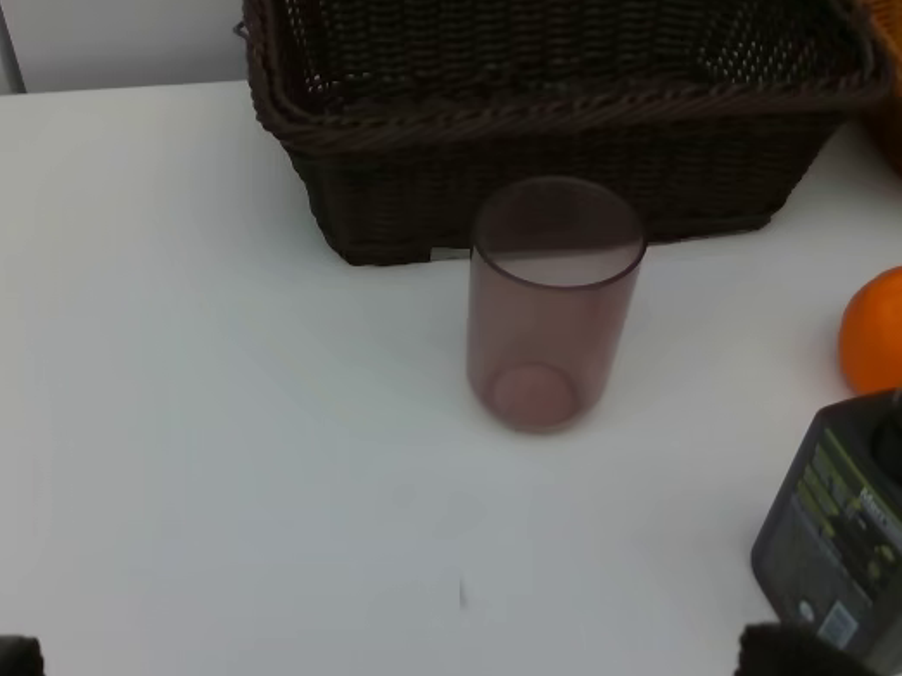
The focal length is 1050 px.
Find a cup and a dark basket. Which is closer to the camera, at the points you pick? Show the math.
Cup: at (558, 244), depth ~ 43.1 cm
Dark basket: at (412, 99), depth ~ 65.7 cm
Depths: 43.1 < 65.7
Closer: cup
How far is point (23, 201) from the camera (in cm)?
60.3
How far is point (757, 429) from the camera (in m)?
0.48
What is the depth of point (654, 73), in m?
0.66
